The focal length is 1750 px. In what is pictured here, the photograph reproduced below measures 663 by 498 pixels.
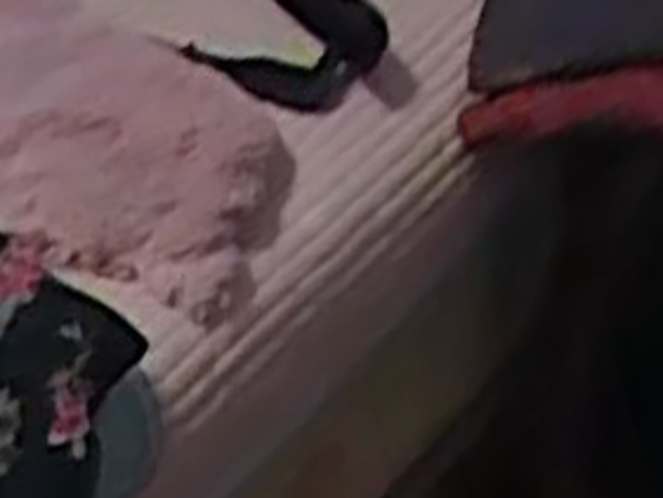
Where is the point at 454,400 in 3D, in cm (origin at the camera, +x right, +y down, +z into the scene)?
(6.6, 8.3, 97.2)

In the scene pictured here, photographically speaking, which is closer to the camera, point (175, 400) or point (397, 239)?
point (175, 400)

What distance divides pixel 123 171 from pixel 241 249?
62mm

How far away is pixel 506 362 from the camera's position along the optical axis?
101.6 centimetres

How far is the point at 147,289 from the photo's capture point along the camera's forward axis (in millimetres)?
705

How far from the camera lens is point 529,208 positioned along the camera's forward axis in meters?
0.906

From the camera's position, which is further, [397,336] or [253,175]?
[397,336]

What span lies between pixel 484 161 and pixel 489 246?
6.4 centimetres

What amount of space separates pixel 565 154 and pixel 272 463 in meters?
0.229

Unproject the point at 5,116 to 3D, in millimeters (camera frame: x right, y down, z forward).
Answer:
(-147, -60, 782)

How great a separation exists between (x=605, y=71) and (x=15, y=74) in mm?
267

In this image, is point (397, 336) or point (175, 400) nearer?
point (175, 400)

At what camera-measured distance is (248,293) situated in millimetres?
728

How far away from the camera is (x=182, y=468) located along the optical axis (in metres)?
0.689

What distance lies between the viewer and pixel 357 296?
784 mm

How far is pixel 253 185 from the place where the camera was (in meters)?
0.755

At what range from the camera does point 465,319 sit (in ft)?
3.067

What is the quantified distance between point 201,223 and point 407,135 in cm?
15.0

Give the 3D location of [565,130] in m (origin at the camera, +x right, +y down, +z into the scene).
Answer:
(0.113, -0.057, 0.871)

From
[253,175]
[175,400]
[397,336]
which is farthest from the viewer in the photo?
[397,336]

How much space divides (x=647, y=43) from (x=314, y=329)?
0.634 feet

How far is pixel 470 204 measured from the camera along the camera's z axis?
0.851 meters

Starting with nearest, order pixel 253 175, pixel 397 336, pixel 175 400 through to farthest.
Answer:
1. pixel 175 400
2. pixel 253 175
3. pixel 397 336
